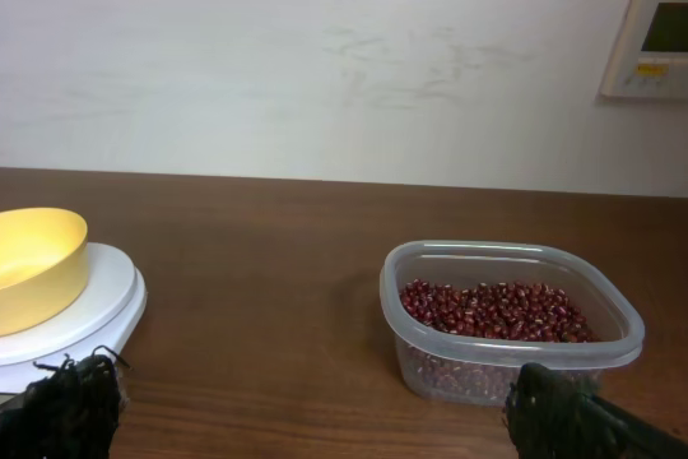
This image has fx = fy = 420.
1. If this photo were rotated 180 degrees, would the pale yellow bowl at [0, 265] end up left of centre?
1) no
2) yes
1
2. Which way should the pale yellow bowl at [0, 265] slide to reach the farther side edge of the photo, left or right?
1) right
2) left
1
